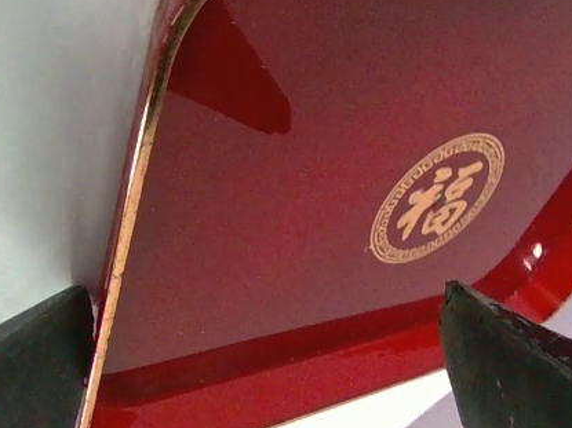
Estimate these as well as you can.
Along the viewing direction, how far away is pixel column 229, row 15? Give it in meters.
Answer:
~0.113 m.
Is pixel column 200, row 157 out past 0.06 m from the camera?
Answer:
Yes.
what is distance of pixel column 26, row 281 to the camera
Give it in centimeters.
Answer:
~13.8 cm.
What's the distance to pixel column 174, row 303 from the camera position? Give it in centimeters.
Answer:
~16.4 cm.
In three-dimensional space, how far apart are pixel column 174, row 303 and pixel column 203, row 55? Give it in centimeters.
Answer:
~7.5 cm.
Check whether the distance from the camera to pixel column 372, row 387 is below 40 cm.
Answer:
Yes.
